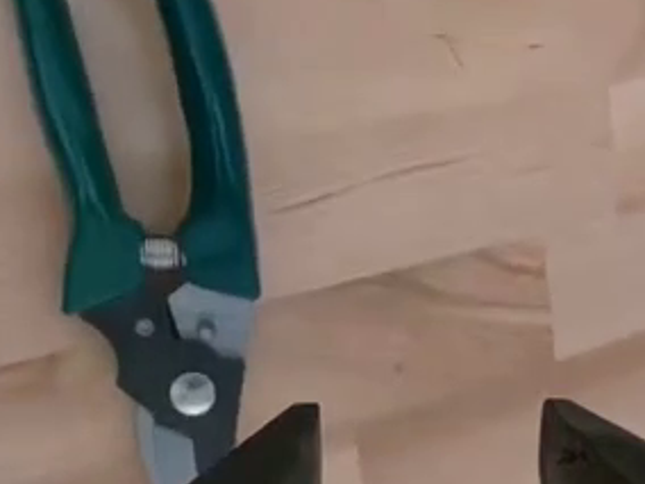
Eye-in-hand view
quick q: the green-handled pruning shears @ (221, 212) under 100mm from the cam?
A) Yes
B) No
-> B
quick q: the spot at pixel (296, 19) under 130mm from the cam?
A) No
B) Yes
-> A
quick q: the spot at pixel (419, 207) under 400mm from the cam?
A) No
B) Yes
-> B
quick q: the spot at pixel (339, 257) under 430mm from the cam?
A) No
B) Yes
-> B
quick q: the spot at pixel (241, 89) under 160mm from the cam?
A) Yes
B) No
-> B
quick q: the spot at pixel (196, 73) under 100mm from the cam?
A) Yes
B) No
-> B
